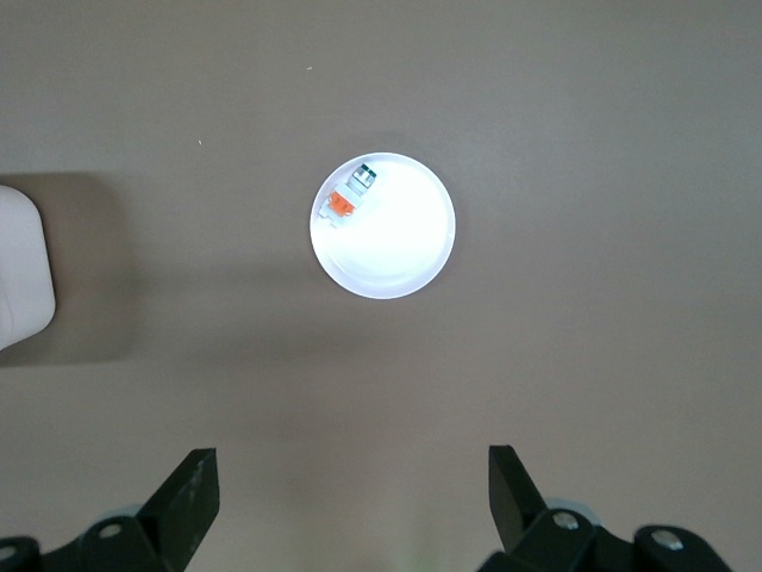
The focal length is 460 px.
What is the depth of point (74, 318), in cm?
62.4
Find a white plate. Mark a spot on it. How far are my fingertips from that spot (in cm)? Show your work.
Where the fingertips would meet: pixel (353, 455), depth ~ 16.4 cm
White plate: pixel (393, 247), depth ~ 60.1 cm
Ahead = object depth - fingertip depth = 60.1 - 16.4 = 43.7 cm
Right of the fingertips ~ 2.4 cm
Down from the fingertips ~ -11.3 cm
Total distance = sqrt(ahead**2 + right**2 + down**2) = sqrt(43.7**2 + 2.4**2 + (-11.3)**2) = 45.2 cm
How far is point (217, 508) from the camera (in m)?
0.149
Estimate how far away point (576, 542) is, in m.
0.096
